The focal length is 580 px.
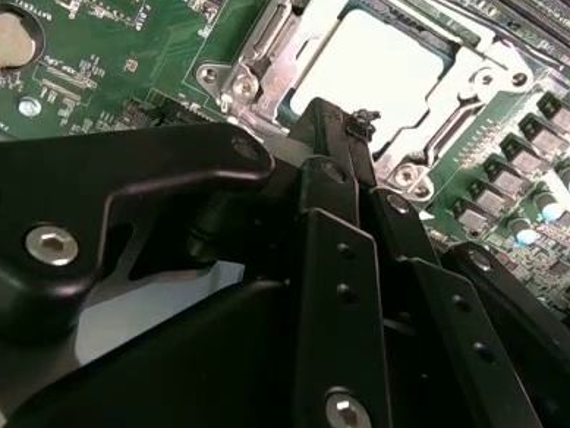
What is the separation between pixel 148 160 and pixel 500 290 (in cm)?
7.0

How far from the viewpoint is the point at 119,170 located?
0.088 meters

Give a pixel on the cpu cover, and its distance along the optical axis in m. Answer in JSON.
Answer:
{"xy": [298, 9], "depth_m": 0.185}

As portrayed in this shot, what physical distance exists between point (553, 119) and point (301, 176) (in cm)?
12.8

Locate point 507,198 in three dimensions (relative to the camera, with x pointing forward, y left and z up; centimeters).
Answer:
(22.8, -8.8, 0.6)

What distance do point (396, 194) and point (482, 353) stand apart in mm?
49

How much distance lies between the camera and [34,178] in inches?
3.10

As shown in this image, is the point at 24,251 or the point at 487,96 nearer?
the point at 24,251

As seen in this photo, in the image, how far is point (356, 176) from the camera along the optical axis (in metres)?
0.132

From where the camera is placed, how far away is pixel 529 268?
0.823 feet

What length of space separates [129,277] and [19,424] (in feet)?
0.138

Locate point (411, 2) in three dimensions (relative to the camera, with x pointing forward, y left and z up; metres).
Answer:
(0.184, -0.041, 0.069)

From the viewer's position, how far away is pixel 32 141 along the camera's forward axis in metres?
0.084

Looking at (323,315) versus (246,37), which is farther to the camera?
(246,37)

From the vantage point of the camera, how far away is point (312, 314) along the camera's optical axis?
0.077 m

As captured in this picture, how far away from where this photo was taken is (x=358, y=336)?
76mm

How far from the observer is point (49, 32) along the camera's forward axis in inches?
7.75
